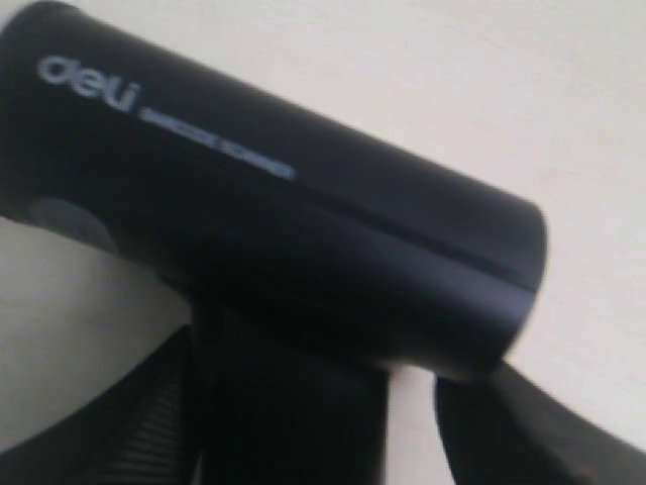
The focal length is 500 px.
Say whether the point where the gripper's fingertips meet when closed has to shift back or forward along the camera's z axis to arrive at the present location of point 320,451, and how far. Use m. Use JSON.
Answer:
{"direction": "back", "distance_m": 0.024}

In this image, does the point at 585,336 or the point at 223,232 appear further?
the point at 585,336

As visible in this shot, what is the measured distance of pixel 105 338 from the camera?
0.435ft

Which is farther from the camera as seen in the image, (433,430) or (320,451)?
(433,430)

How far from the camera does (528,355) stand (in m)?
0.147

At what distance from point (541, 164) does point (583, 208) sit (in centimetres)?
1.9

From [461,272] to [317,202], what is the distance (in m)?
0.025

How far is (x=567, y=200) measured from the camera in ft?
0.523

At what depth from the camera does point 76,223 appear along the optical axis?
82mm

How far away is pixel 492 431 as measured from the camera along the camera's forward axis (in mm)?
86

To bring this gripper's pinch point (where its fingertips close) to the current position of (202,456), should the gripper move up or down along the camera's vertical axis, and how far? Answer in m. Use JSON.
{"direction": "down", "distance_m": 0.019}

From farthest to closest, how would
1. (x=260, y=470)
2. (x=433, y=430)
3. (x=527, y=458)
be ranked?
1. (x=433, y=430)
2. (x=260, y=470)
3. (x=527, y=458)

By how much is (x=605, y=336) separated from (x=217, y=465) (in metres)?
0.119

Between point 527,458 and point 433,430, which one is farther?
point 433,430

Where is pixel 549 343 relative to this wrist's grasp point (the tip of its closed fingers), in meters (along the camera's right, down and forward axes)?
(0.068, 0.004, 0.028)

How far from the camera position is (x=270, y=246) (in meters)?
0.078

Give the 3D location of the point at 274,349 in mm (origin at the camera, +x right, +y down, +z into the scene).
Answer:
(-9, 25, 97)

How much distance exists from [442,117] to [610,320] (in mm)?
80

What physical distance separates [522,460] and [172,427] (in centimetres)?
5.9

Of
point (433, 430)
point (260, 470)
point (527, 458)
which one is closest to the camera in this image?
point (527, 458)

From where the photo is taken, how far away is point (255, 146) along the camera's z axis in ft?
0.257

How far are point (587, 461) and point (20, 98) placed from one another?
9.6 cm

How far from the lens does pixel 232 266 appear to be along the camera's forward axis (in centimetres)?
8.0

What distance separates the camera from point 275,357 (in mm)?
97

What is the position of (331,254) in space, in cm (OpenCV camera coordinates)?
(0.2, 0.5, 7.9)

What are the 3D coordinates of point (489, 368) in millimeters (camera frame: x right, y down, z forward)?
(28, 24, 84)

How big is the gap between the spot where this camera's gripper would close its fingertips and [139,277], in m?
0.055
